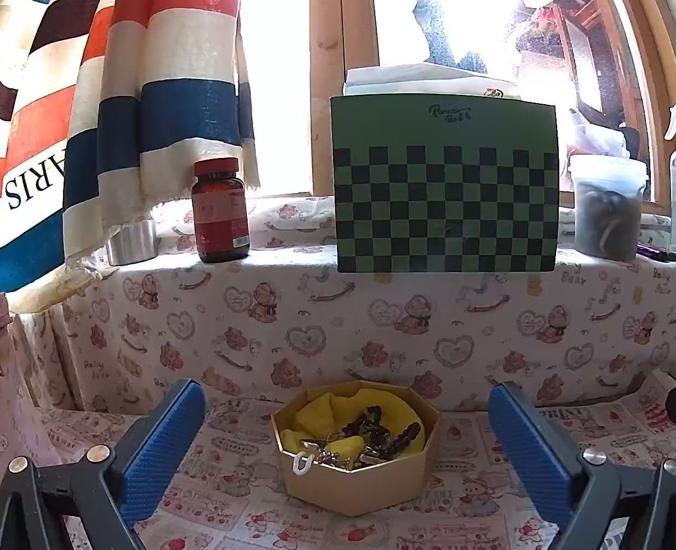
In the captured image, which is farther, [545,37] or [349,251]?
[545,37]

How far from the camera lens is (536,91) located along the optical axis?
0.735 metres

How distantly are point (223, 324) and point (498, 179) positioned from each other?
27.2 cm

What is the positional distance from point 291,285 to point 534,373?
245 millimetres

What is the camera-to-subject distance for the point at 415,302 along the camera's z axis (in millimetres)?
274

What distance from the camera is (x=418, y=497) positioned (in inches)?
7.44

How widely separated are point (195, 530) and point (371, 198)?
262mm

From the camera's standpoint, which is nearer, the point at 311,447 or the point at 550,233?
the point at 311,447

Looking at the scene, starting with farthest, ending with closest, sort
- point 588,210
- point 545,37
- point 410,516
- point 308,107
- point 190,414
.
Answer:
point 545,37, point 308,107, point 588,210, point 410,516, point 190,414

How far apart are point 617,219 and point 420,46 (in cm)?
49.9

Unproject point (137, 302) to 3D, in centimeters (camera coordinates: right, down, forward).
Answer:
(-21.9, 2.8, 31.9)

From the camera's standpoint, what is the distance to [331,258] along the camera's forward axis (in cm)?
30.3

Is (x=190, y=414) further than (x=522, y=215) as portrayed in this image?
No

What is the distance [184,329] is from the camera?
316 mm

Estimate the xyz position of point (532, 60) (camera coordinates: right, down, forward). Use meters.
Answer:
(0.593, -0.667, 0.749)

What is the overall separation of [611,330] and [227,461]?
0.378 m

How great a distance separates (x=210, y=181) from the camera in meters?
0.309

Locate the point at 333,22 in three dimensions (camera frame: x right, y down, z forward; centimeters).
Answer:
(-0.8, -35.6, 37.6)

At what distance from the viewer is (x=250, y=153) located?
343 mm

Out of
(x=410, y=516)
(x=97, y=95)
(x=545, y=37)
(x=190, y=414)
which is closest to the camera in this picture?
(x=190, y=414)

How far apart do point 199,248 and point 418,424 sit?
259 millimetres

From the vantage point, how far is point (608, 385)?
26.2cm

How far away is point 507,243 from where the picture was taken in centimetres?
22.9
